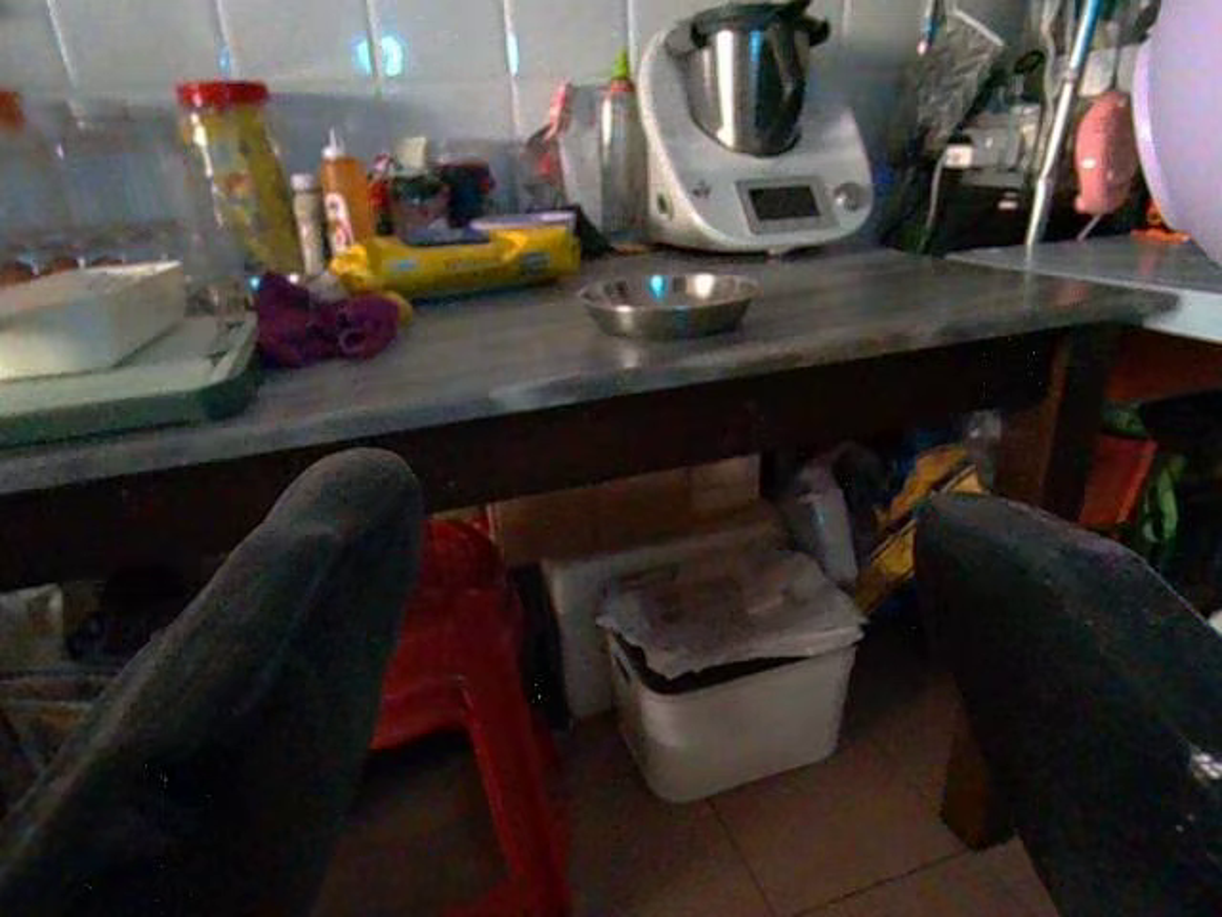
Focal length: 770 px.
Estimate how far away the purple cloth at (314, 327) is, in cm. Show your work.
Actual size ≈ 10.8 cm
Endpoints: (259, 316), (388, 343)
Apparent size = √((388 - 259)² + (343 - 316)²) = 132 px
Depth = focal length × actual size / apparent size = 770 × 10.8 / 132 = 63.0 cm
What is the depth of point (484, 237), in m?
0.853
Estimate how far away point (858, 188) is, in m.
1.003
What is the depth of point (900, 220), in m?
1.277
